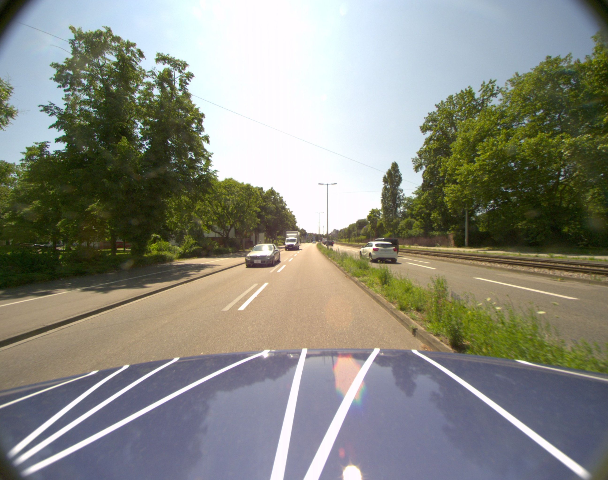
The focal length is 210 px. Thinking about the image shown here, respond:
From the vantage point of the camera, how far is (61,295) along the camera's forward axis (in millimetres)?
6582

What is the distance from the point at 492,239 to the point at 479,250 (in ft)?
31.5

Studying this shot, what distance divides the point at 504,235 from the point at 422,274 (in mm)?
31801

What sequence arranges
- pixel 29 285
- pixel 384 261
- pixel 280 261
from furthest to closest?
pixel 280 261 → pixel 384 261 → pixel 29 285

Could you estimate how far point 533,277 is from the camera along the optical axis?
9529 millimetres

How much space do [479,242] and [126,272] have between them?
4114 centimetres

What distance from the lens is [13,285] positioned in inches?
274

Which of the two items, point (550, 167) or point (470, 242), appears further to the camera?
point (470, 242)

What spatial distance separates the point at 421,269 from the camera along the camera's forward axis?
11.7 m

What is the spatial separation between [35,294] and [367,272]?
11.3 meters

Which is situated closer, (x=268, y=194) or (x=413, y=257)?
(x=413, y=257)

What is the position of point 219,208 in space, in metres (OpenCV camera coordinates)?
(-11.26, -4.53, 28.19)

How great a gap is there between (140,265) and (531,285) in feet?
61.2

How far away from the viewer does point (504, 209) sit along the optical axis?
26.2m

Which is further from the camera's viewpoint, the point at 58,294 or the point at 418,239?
the point at 418,239

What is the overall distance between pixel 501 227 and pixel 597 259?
16640mm

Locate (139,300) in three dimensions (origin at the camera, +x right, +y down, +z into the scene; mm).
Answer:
(-4760, 1659, 6132)

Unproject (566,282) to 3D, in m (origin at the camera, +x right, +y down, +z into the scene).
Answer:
(10.21, 1.57, 8.35)

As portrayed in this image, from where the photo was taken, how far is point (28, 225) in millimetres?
30370

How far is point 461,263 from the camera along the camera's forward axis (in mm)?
14011

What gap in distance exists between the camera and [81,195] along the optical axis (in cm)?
1161

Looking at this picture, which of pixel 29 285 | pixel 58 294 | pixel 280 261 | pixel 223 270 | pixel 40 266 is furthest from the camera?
pixel 280 261

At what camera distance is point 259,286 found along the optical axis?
802cm
